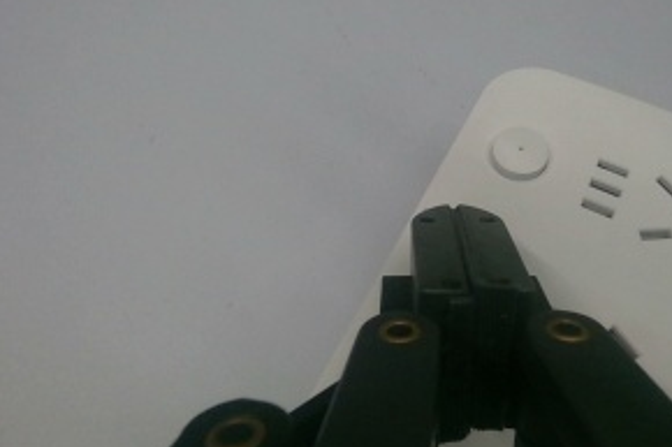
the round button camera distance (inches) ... 4.9
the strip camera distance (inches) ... 4.5
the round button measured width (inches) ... 0.5
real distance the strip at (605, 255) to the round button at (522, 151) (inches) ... 1.3
